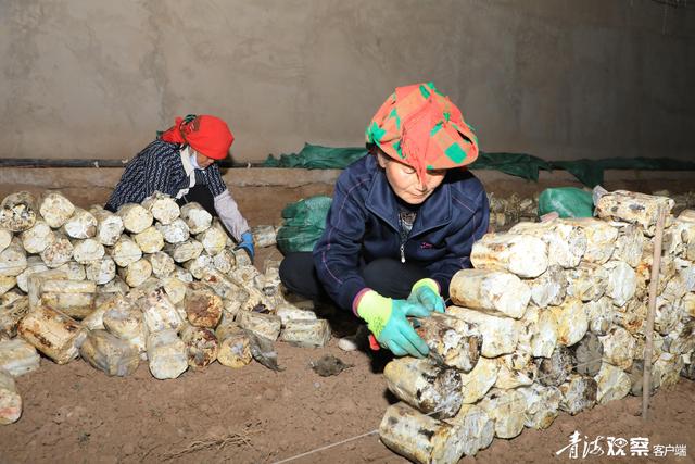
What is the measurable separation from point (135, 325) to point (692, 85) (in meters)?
10.7

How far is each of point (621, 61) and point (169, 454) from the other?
932 centimetres

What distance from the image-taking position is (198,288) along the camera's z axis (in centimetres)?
325

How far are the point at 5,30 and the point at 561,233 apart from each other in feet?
14.6

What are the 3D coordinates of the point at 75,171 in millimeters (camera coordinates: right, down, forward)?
(-2203, -492, 4488)

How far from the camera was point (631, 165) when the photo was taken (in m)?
8.34

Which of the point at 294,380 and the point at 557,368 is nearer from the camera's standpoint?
the point at 557,368

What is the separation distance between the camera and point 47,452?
7.54 feet

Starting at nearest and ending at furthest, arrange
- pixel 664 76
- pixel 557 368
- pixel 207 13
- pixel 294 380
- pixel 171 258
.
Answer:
1. pixel 557 368
2. pixel 294 380
3. pixel 171 258
4. pixel 207 13
5. pixel 664 76

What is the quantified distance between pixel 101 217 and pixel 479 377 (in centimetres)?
260

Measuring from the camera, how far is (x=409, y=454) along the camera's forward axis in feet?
6.92

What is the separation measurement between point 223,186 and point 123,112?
1479 mm

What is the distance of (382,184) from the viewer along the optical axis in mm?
2363

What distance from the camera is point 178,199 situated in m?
4.21

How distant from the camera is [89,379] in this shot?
2.82 meters

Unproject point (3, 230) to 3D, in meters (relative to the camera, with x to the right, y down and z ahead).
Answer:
(-2.02, -0.01, 3.26)

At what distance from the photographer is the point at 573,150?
28.7 ft

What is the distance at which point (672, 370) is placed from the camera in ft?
9.57

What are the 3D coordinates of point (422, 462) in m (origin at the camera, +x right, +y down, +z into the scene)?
(0.28, 0.86, 2.07)

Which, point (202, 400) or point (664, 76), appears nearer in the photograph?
point (202, 400)

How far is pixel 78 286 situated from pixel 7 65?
235 cm

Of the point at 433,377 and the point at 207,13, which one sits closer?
the point at 433,377

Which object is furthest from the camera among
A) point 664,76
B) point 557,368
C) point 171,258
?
point 664,76
